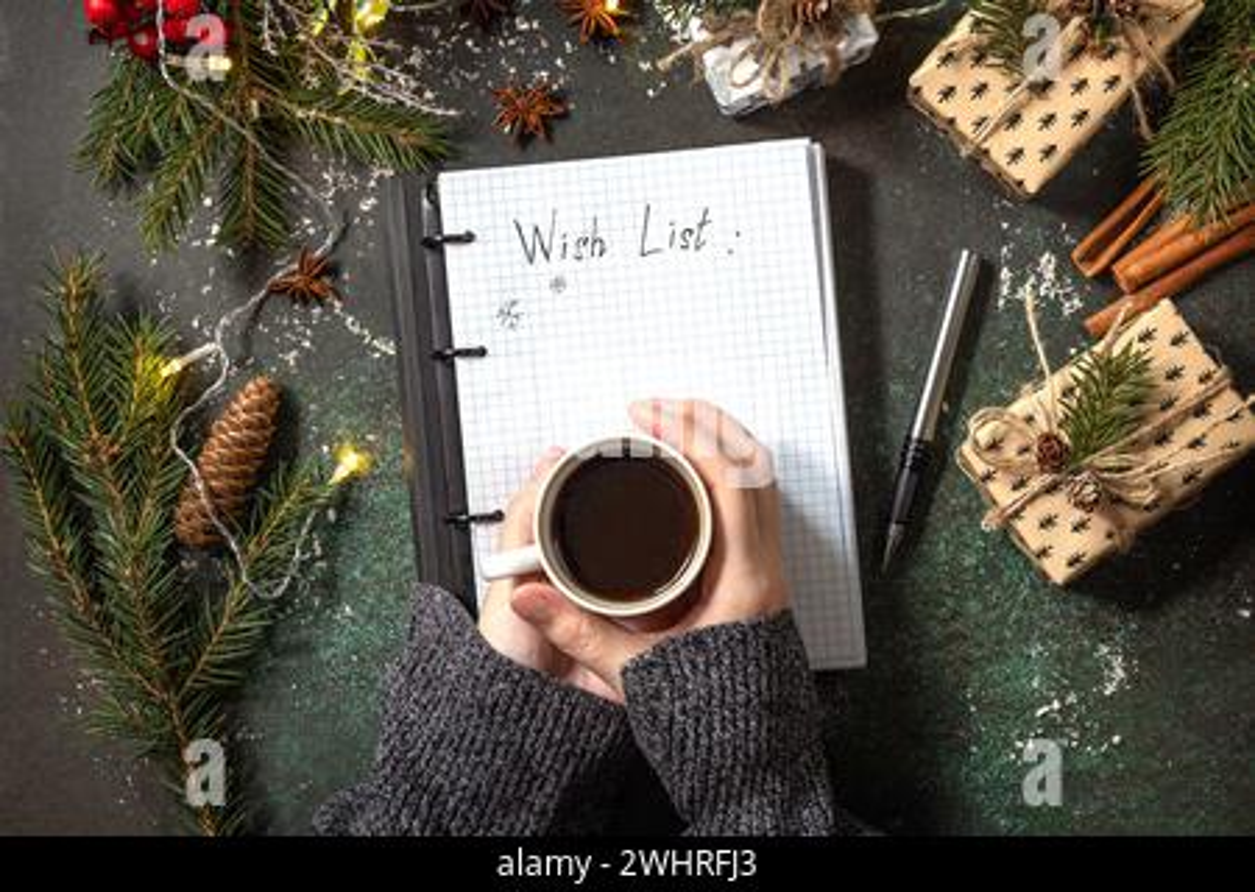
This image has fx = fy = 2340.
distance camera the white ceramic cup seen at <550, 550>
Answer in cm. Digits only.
86.0

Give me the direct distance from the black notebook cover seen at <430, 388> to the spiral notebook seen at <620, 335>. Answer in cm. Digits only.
8.0

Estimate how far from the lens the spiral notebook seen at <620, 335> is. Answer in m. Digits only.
0.953

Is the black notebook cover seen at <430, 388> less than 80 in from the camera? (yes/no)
yes

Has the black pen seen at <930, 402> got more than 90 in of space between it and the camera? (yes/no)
no

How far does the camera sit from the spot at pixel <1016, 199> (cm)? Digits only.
96.0

